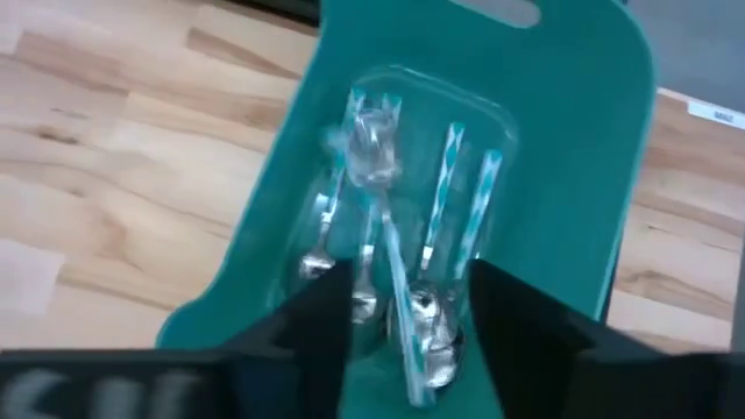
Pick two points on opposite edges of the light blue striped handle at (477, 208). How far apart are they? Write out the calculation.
Real size ≈ 10.8 cm
Opposite edges: (456, 278), (495, 150)
Size in the image = √((495 - 456)² + (278 - 150)²) = 134 px
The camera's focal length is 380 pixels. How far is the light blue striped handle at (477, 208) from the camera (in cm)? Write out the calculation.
Distance = focal length · real size / size in the image = 380 · 10.8 / 134 = 30.6 cm
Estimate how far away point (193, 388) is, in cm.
3.4
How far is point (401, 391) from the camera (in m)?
0.28
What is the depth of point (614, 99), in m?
0.22
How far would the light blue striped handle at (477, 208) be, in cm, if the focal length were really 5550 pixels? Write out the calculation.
Distance = focal length · real size / size in the image = 5550 · 10.8 / 134 = 447.3 cm
